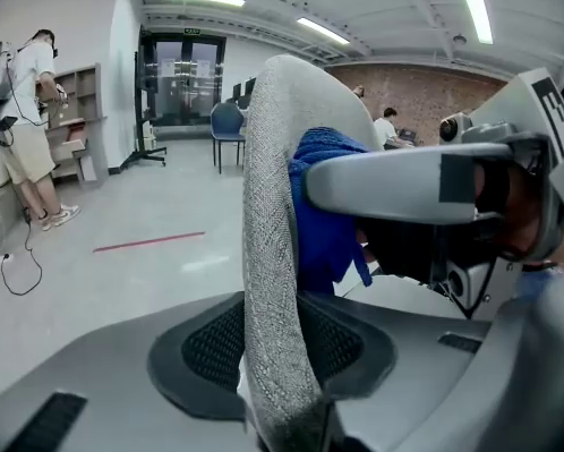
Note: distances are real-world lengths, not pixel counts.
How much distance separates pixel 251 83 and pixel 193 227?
2.596 metres

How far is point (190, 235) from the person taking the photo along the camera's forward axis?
1.017 m

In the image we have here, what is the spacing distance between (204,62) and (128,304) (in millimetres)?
5079

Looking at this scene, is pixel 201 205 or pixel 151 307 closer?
pixel 151 307

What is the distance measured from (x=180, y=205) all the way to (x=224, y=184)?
0.588 m

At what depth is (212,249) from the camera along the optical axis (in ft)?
3.162

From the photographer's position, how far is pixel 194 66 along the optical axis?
2789 millimetres

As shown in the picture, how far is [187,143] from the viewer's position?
316.9 centimetres

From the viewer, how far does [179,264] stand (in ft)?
2.701

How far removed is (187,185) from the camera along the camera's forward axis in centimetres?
157.1

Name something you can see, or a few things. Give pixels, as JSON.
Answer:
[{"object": "person", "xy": [26, 135]}]

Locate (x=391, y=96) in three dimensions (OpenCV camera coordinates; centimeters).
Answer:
(256.9, -286.2, 290.2)

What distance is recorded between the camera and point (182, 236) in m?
0.994

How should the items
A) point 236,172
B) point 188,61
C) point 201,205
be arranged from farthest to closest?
point 188,61 > point 236,172 > point 201,205

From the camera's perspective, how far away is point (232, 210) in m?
1.344

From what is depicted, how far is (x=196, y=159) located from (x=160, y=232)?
1.788 m

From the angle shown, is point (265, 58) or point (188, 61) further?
point (265, 58)

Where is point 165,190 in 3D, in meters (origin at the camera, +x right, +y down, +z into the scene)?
(-1.113, -0.320, 1.402)
